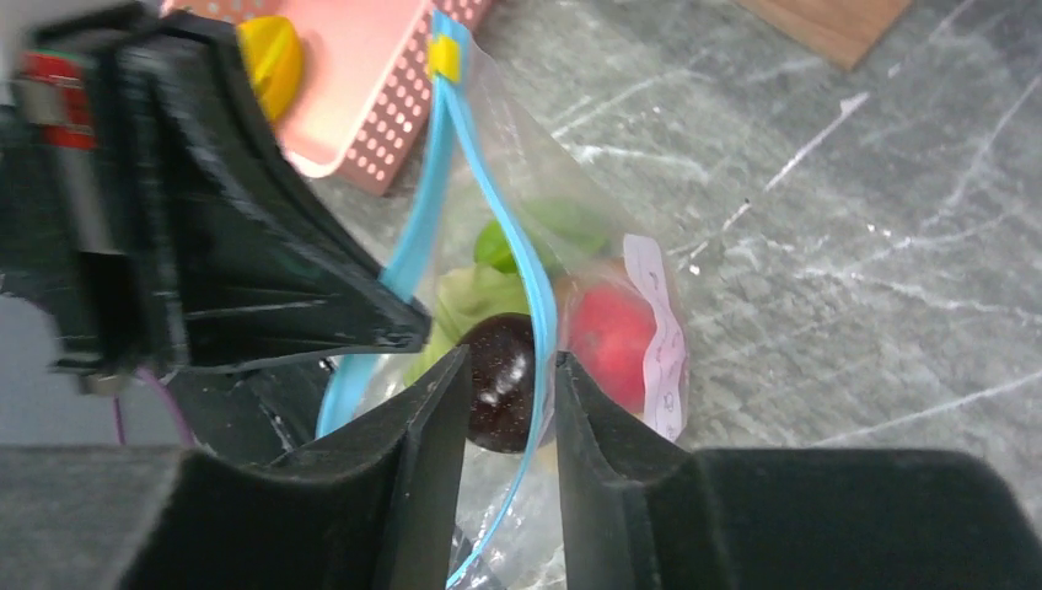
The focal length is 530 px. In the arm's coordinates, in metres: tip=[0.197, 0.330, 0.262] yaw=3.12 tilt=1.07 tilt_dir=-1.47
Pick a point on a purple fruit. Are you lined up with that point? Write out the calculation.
Purple fruit: at (499, 382)
Going straight down, the gripper lands at: (599, 379)
Gap right in the picture ≈ -0.025 m
Gap up in the picture ≈ -0.006 m
Picture right, in the arm's axes = (cos(yaw), sin(yaw)) = (cos(3.12), sin(3.12)) = (-1.000, 0.022)
Picture up, in the arm's axes = (-sin(yaw), cos(yaw)) = (-0.022, -1.000)
Move = gap right * picture right + gap up * picture up = -0.025 * (-1.000, 0.022) + (-0.006) * (-0.022, -1.000) = (0.025, 0.005) m
Target = tip + move = (0.197, 0.330) + (0.025, 0.005) = (0.222, 0.335) m
Length of the move = sqrt(0.025^2 + 0.005^2) = 0.025 m
Lined up (within 0.02 m)? 0.025 >= 0.02, so no
